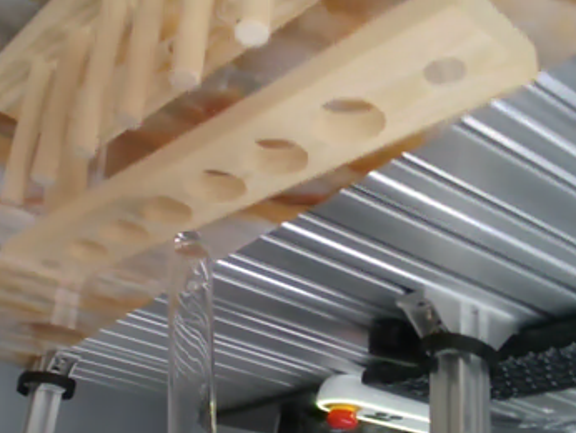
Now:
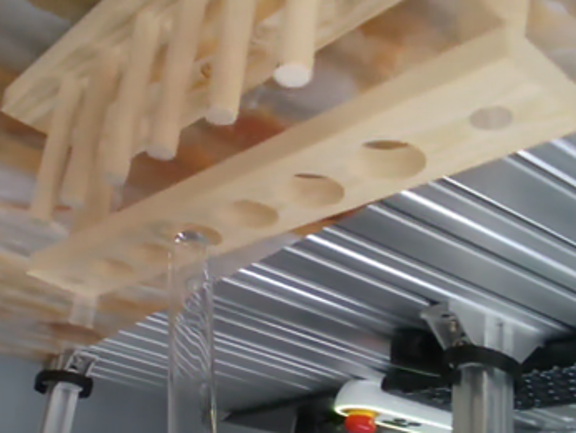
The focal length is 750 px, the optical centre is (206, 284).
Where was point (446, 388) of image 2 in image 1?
[425, 378]
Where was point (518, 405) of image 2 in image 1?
[496, 395]
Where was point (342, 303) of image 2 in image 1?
[321, 295]
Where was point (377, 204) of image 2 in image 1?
[350, 188]
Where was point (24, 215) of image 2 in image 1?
[0, 209]
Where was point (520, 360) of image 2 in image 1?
[496, 347]
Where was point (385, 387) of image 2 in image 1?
[365, 380]
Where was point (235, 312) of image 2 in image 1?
[215, 306]
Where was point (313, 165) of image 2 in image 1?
[277, 129]
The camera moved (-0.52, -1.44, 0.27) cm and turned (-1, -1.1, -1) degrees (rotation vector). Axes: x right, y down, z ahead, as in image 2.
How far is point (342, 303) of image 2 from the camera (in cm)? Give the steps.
Match in image 1: (321, 295)
Lens distortion: small
With the camera's turn undone = (321, 295) rotated by (1, 1.1, 1) degrees = (336, 284)
Parallax in y = 284 - 303 = -19 px
Pixels from centre = 284 - 284 = 0 px
Depth = (focal length × move down - pixels from centre × move ahead) / parallax = (750 × (-1.44) - 0 × 0.27) / (-19) = (-1080 - 0) / (-19) = -1080 / (-19) = 56.8 cm
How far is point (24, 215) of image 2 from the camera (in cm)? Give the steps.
Match in image 1: (0, 209)
Lens distortion: small
With the camera's turn undone = (0, 209) rotated by (1, 1.1, 1) degrees = (16, 193)
Parallax in y = 193 - 215 = -22 px
Pixels from centre = 193 - 284 = -91 px
Depth = (focal length × move down - pixels from centre × move ahead) / parallax = (750 × (-1.44) - (-91) × 0.27) / (-22) = (-1080 - (-24.57)) / (-22) = -1055.43 / (-22) = 48.0 cm
